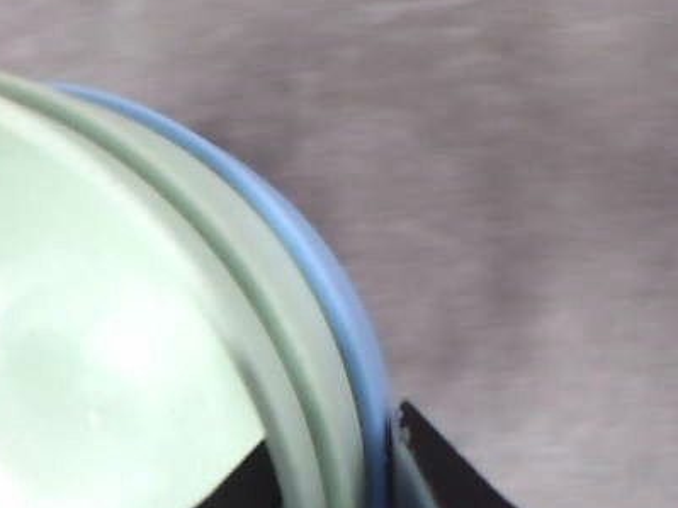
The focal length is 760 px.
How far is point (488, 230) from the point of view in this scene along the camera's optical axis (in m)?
0.210

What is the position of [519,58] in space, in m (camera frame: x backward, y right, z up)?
(-0.214, 0.050, 0.054)

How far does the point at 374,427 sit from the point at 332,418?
0.015 metres

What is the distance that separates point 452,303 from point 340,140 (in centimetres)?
5.9

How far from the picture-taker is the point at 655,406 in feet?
0.627

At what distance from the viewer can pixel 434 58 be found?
0.727 ft

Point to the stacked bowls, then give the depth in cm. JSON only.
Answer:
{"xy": [50, 367], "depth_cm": 15.9}

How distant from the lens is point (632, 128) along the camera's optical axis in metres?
0.201

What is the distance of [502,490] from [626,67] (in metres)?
0.117

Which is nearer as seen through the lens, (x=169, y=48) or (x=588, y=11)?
(x=588, y=11)

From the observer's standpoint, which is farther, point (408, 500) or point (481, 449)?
point (481, 449)

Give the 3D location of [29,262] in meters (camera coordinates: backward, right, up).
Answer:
(-0.152, -0.061, -0.002)

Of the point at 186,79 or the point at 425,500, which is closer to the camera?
the point at 425,500

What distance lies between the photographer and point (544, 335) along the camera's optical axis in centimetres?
20.2

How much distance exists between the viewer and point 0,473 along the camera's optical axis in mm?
165

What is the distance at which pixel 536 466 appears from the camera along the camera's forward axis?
199 millimetres

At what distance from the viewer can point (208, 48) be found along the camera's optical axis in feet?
0.812

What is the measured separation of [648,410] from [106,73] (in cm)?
19.7
